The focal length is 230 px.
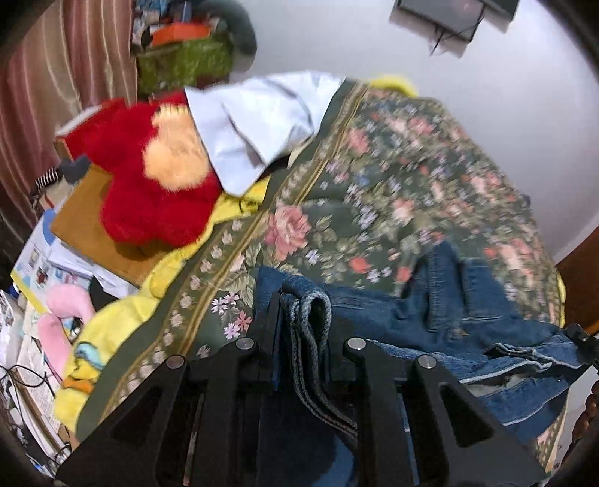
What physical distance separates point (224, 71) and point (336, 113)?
1.136m

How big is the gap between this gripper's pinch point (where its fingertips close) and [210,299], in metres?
0.087

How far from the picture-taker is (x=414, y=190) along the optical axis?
1.179 ft

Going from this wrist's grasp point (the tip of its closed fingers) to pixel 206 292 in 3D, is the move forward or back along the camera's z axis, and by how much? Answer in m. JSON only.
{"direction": "forward", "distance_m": 0.047}

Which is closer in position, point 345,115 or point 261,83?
point 345,115

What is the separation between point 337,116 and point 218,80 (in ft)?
3.678

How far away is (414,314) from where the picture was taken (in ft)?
0.702

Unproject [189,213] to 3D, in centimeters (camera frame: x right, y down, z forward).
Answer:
(-14.3, -3.5, 27.3)

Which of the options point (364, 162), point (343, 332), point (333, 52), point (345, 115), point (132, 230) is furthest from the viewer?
point (333, 52)

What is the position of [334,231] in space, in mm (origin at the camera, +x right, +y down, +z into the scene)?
(38, -10, 250)

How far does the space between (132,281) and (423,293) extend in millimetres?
374

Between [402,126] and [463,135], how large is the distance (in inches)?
8.48

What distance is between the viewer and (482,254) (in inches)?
9.74

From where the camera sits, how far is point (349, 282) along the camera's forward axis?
23.9cm

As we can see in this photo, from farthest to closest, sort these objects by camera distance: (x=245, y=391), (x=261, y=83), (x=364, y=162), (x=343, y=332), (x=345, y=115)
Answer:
(x=261, y=83) → (x=345, y=115) → (x=364, y=162) → (x=343, y=332) → (x=245, y=391)

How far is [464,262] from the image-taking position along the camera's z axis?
8.76 inches

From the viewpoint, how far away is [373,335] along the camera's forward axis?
0.196m

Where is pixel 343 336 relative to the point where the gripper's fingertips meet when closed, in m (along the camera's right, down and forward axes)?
(0.017, 0.003, -0.046)

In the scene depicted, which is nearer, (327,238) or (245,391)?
(245,391)

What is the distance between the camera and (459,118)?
0.938 meters

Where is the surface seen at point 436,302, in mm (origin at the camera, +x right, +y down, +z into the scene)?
(148, 67, 212)

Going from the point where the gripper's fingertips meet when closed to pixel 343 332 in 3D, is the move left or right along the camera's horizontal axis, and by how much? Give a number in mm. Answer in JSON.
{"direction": "right", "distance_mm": 18}

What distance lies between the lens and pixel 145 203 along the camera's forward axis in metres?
0.236

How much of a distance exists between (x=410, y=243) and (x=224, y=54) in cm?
142.1

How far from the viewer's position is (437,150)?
1.346 feet

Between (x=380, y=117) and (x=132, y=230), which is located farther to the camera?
(x=380, y=117)

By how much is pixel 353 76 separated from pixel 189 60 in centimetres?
87.1
